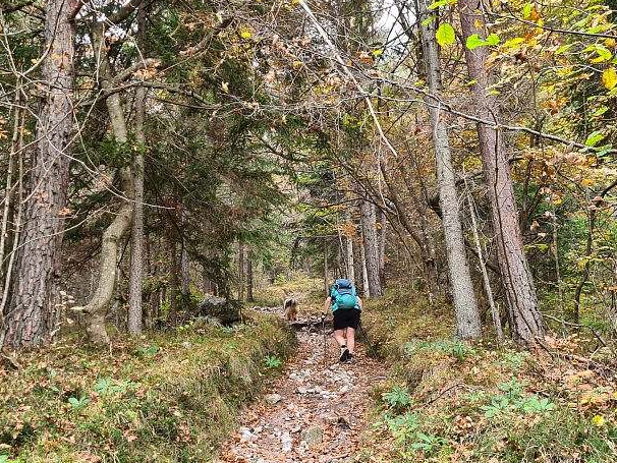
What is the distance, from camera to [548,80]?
7.57 m

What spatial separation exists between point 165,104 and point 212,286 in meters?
7.05

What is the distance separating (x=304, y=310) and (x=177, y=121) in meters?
14.0

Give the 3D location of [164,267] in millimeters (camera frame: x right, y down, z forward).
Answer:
(-5145, 1305, 17206)

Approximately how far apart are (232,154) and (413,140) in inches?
177

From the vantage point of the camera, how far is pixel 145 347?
8923mm

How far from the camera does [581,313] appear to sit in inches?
377

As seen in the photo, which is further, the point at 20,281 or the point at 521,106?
the point at 521,106

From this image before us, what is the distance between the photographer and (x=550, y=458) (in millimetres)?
4291

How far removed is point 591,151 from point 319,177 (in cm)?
1601

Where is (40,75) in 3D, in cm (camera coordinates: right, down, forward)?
(-470, -269, 871)

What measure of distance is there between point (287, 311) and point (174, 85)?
1096cm

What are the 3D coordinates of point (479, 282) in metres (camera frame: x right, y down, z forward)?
(4.21, 1.31, 12.37)

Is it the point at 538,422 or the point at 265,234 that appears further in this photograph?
the point at 265,234

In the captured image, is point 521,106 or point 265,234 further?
point 265,234

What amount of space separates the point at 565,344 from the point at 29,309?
779cm

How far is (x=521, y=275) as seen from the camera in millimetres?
8250

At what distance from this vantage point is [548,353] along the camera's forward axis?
6.12 m

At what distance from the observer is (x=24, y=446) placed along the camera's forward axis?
461 centimetres

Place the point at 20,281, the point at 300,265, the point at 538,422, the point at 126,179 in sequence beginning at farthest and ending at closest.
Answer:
the point at 300,265 → the point at 126,179 → the point at 20,281 → the point at 538,422

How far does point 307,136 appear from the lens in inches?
465

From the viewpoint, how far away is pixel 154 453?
17.6ft

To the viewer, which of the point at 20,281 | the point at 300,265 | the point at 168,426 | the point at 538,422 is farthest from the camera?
the point at 300,265
